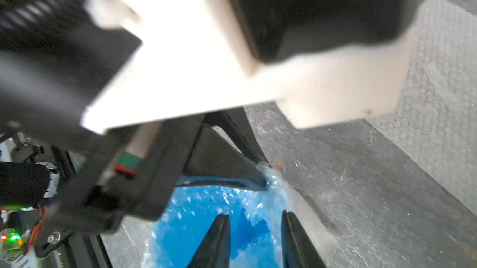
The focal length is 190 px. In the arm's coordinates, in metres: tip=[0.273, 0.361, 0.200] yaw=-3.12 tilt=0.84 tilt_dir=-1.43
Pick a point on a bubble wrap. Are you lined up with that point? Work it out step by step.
Bubble wrap: at (458, 124)
Going straight down, the gripper lands at: (273, 203)
Offset right in the picture ≈ 0.265 m
Offset up in the picture ≈ 0.098 m
Picture right, in the arm's axes = (cos(yaw), sin(yaw)) = (cos(-3.12), sin(-3.12)) = (-1.000, -0.022)
Picture up, in the arm's axes = (-sin(yaw), cos(yaw)) = (0.022, -1.000)
Move = offset right × picture right + offset up × picture up = 0.265 × (-1.000, -0.022) + 0.098 × (0.022, -1.000) = (-0.263, -0.104) m
Goal = tip + move = (0.273, 0.361) + (-0.263, -0.104) = (0.010, 0.257) m
Distance to move = √((-0.263)² + (-0.104)²) = 0.283 m
Lined up (within 0.02 m)? 0.283 ≥ 0.02, so no
